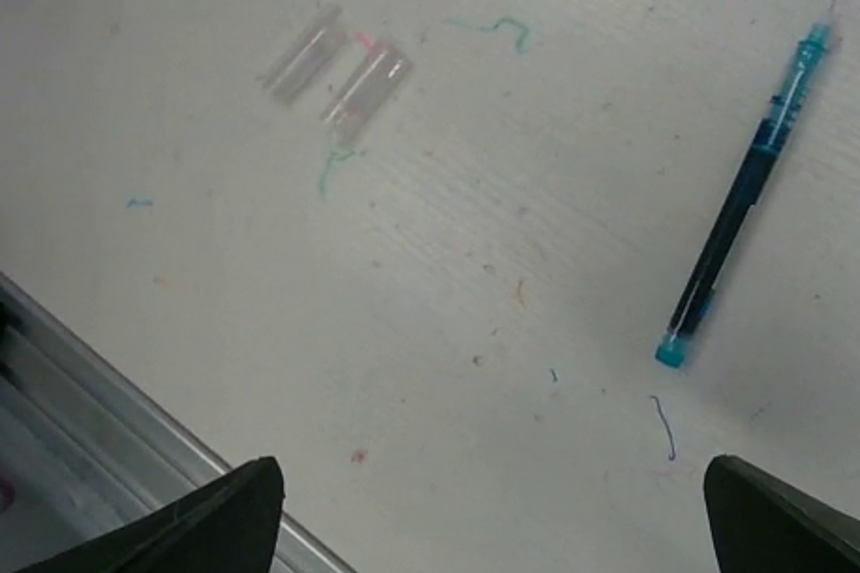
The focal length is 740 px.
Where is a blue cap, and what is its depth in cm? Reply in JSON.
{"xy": [675, 348], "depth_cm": 25.1}
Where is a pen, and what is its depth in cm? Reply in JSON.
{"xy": [770, 138], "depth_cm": 22.9}
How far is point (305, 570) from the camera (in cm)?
33.2
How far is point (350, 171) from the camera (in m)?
0.297
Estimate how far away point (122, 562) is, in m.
0.085
